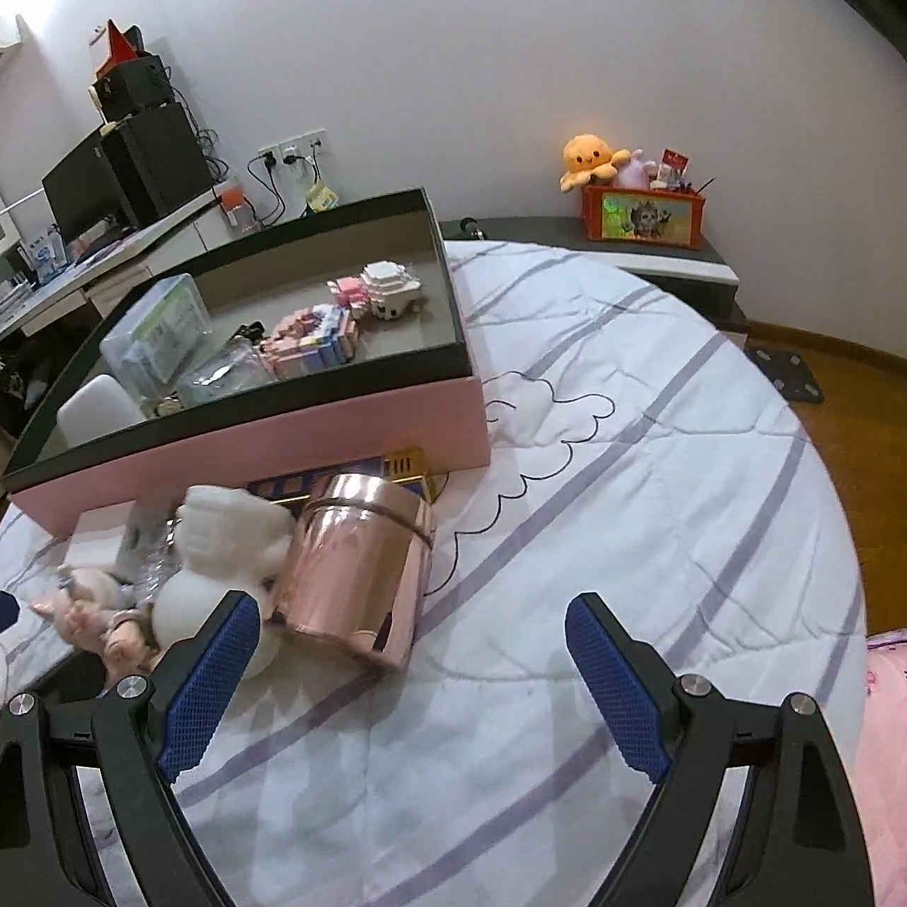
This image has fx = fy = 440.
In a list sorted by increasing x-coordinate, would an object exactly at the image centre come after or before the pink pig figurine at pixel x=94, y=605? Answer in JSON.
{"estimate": "after"}

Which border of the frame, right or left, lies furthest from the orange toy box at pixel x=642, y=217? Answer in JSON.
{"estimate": "left"}

